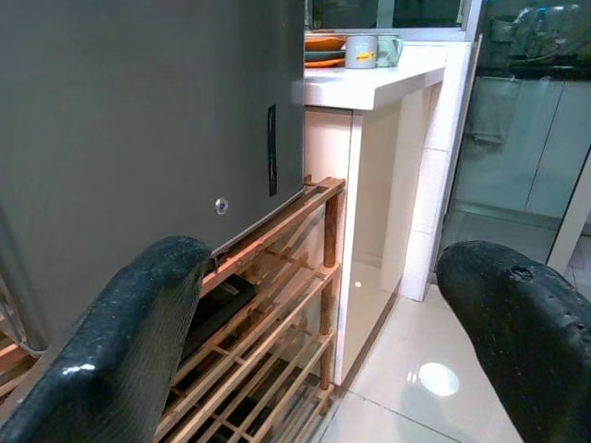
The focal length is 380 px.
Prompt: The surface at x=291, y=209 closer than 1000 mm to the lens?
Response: Yes.

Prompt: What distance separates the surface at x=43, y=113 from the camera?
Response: Around 240 mm.

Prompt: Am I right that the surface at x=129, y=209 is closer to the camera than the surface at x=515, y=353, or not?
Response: No.

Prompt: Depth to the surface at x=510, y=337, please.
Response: Around 74 mm.

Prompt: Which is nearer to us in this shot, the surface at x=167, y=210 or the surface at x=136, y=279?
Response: The surface at x=136, y=279.

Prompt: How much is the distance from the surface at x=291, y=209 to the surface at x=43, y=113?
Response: Around 356 mm.

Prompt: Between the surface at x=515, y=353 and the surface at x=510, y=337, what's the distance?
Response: Around 3 mm.

